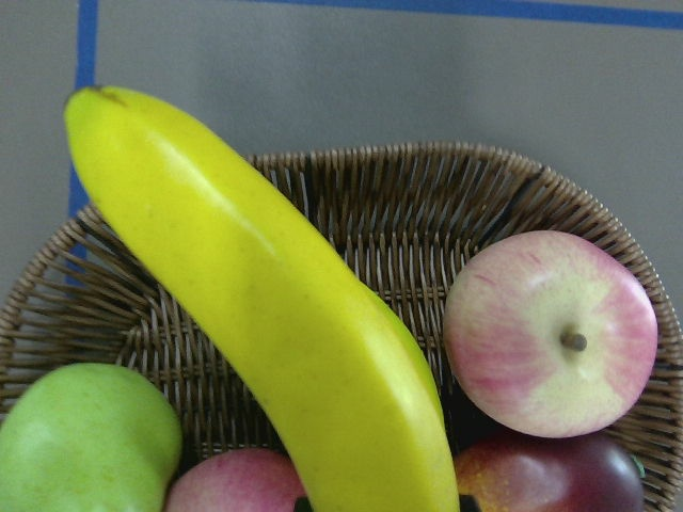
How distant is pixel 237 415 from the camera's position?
8.84 inches

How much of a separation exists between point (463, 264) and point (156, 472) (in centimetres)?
15.7

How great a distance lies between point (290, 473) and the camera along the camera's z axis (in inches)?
6.68

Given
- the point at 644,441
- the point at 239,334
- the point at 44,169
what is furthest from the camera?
the point at 44,169

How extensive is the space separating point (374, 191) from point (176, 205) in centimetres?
13.3

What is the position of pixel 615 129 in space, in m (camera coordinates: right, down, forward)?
(0.153, -0.070, 0.275)

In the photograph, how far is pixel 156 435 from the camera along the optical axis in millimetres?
177

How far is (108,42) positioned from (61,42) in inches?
0.90

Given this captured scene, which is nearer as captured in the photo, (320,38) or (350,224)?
(350,224)

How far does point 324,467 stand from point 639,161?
25.1 centimetres

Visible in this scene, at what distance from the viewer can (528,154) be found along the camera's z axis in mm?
271

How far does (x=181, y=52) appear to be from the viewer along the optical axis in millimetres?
263

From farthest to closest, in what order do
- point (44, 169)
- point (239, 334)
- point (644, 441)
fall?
1. point (44, 169)
2. point (644, 441)
3. point (239, 334)

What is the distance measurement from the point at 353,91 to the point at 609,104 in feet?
0.474

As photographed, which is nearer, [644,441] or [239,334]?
[239,334]

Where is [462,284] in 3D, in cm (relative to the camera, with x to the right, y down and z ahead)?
(4.6, 1.1, 18.8)

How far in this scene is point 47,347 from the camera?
21.8cm

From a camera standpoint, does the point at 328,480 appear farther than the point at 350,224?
No

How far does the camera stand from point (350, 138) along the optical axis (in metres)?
0.265

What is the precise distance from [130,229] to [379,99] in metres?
0.185

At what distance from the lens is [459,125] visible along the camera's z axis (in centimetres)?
27.0

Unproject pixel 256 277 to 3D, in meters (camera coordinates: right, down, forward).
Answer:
(-0.019, 0.005, 0.108)

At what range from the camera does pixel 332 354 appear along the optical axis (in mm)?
111
